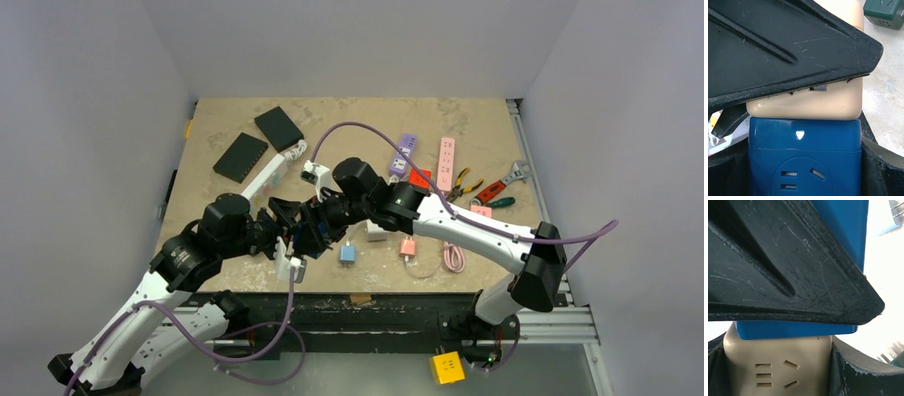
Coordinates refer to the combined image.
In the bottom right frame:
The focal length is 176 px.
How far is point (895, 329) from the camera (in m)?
0.310
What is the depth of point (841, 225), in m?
0.065
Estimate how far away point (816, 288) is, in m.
0.064
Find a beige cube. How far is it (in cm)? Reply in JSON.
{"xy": [777, 375], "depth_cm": 8.7}
